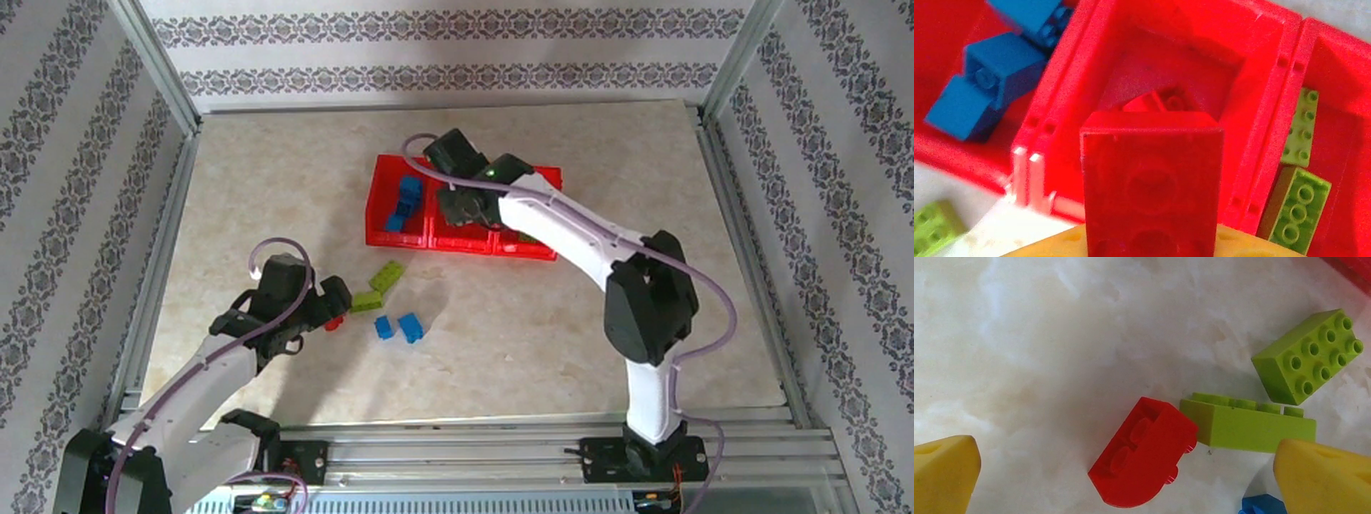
<question>Find: distance between gripper tips and the loose red brick at (1141,459). I need it in inches. Answer in JSON.</question>
<answer>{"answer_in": 1.4}</answer>
